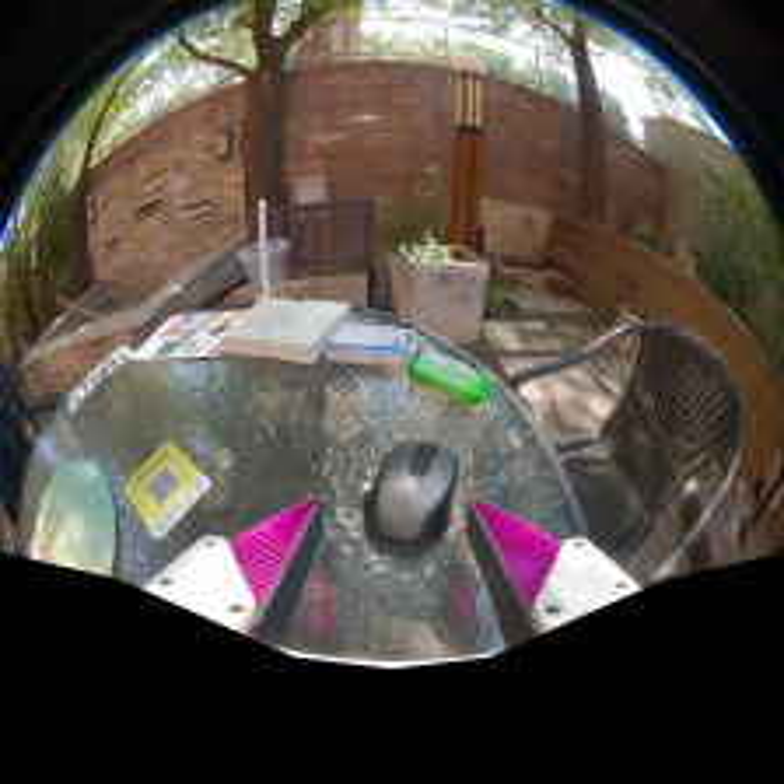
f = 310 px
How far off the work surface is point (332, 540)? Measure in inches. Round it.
about 0 inches

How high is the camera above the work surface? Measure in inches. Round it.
about 8 inches

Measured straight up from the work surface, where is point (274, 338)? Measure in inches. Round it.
about 1 inch

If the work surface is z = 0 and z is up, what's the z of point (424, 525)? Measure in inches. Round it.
about 1 inch

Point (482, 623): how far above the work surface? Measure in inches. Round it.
about 0 inches

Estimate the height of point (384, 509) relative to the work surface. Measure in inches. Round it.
about 1 inch

